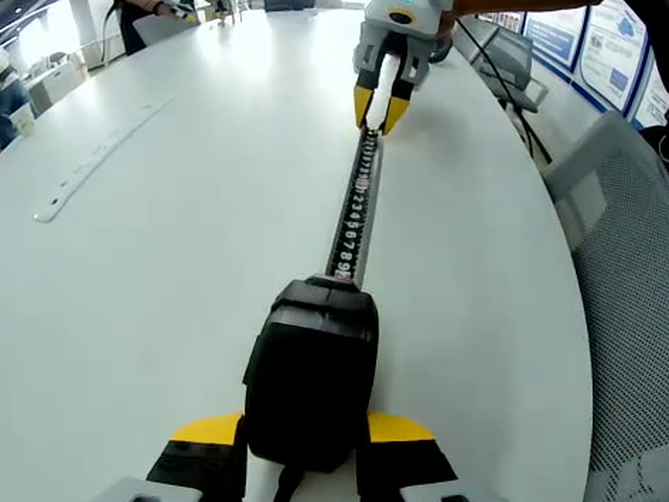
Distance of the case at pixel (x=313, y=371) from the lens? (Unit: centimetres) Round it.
Roughly 9 cm

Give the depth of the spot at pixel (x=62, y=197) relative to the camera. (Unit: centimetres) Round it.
Roughly 26 cm

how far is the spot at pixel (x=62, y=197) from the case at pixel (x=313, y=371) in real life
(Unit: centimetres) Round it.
Roughly 40 cm

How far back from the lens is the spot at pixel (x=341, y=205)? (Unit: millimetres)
Roughly 260 mm

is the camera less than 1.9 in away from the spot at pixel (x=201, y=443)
No

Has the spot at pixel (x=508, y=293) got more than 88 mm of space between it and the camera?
Yes

